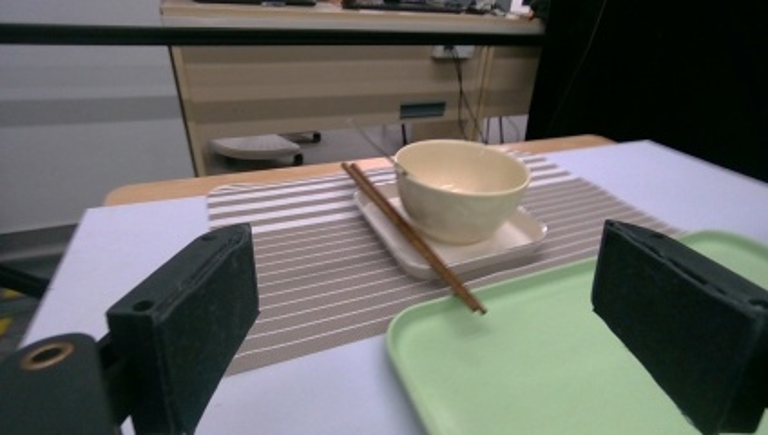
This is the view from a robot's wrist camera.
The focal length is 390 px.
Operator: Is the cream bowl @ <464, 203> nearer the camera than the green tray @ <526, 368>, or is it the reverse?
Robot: the green tray
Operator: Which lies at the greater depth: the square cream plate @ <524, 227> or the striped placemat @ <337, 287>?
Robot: the square cream plate
